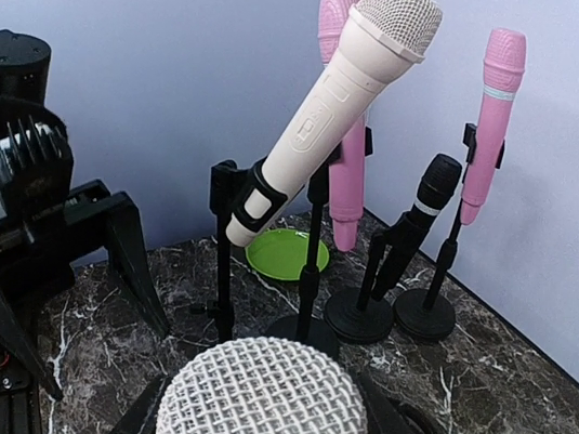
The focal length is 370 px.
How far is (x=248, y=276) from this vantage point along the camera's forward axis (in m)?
0.634

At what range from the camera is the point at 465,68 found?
553mm

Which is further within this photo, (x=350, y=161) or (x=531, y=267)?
(x=531, y=267)

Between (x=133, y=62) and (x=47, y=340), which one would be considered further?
(x=133, y=62)

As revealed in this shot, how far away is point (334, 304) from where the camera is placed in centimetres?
56.8

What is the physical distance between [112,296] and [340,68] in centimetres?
53.3

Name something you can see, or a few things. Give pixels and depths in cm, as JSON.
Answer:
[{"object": "green plate", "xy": [288, 253], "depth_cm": 68.3}, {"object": "cream microphone", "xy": [339, 106], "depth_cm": 20.6}]

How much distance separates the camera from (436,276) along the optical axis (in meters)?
0.521

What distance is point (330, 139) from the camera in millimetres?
224

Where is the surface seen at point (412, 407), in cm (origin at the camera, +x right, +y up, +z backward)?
(16.5, -24.9, -42.7)

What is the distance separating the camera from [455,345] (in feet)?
1.698

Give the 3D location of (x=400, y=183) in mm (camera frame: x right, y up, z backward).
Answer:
(238, 70, -768)

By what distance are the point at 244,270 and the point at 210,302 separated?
275mm

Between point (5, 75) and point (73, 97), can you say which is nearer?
point (5, 75)

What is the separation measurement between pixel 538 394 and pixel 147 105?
31.02 inches

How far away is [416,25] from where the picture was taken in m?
0.165

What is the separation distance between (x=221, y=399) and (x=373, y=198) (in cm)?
82.2

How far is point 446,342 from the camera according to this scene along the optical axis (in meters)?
0.524
